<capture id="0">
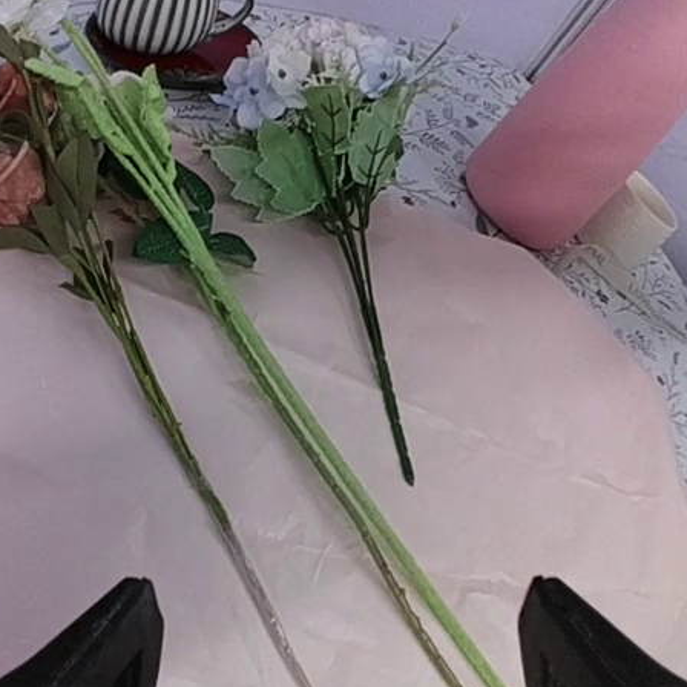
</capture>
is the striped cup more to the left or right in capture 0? left
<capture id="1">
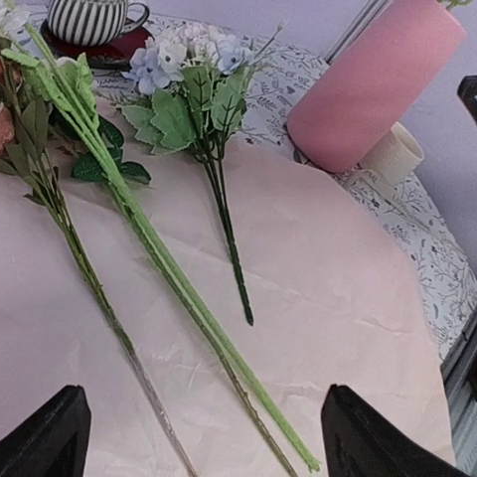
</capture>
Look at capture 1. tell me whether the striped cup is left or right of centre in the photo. left
